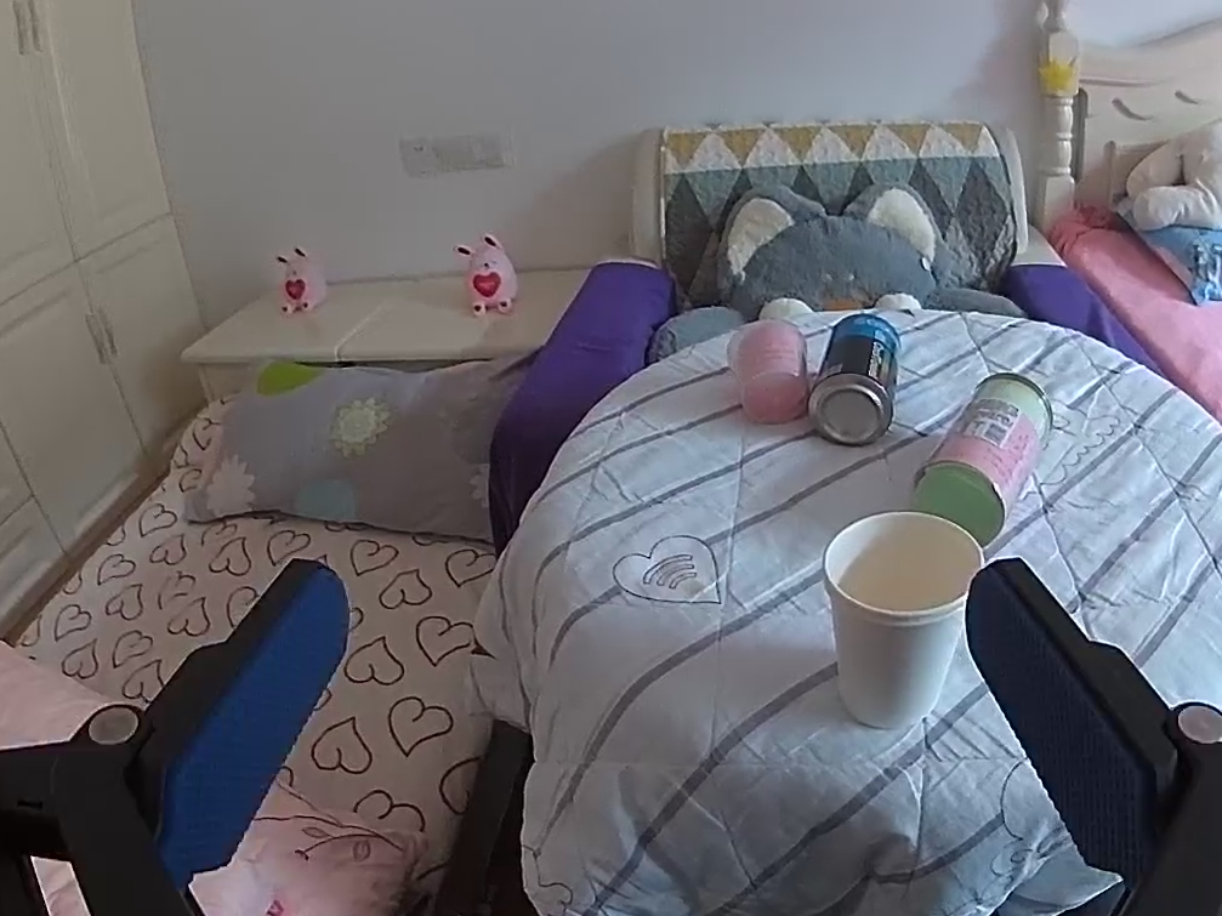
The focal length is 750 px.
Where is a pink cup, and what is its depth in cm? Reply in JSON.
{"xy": [767, 371], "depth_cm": 58.1}
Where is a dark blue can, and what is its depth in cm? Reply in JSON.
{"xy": [858, 377], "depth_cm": 53.4}
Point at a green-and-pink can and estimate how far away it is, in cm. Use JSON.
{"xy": [985, 450], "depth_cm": 42.4}
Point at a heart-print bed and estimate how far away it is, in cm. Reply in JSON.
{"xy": [180, 579], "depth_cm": 107.6}
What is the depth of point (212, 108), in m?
1.660
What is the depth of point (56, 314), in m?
1.411
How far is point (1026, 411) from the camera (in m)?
0.463
